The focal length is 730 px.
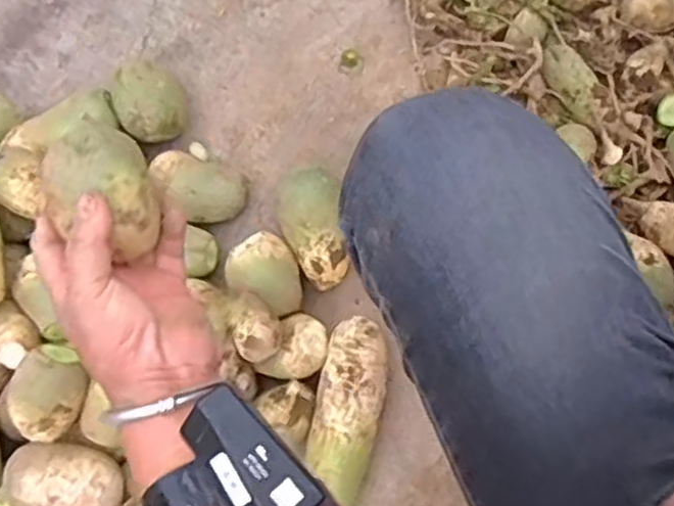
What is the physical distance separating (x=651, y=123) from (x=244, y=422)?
22.95 inches

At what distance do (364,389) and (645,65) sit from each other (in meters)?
0.442

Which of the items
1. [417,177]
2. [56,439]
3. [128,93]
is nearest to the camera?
[417,177]

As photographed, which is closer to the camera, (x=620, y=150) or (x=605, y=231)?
(x=605, y=231)

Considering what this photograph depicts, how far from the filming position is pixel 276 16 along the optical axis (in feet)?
2.742

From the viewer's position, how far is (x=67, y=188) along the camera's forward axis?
1.297 feet

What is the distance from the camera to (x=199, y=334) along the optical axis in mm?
410

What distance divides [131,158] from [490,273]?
0.671 ft

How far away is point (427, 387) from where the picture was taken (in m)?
0.387

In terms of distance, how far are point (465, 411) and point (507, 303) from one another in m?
0.063

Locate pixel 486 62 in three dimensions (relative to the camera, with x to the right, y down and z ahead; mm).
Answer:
(163, -206, 770)

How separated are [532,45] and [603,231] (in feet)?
1.386

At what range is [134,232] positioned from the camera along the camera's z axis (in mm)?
414

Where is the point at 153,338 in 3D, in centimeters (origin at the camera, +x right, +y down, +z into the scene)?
(-9.2, 4.3, 38.9)

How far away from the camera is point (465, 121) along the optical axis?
0.351m

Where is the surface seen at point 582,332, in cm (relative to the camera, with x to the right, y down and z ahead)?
(12.1, 3.9, 35.1)

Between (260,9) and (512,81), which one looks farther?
(260,9)

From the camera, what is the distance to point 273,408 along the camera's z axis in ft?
2.338

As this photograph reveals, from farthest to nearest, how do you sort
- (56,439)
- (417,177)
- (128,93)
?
(128,93)
(56,439)
(417,177)

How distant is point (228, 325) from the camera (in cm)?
68.7

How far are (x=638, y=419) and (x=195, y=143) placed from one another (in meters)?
0.573

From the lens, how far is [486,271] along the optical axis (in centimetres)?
34.4

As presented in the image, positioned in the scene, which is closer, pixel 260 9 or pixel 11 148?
pixel 11 148
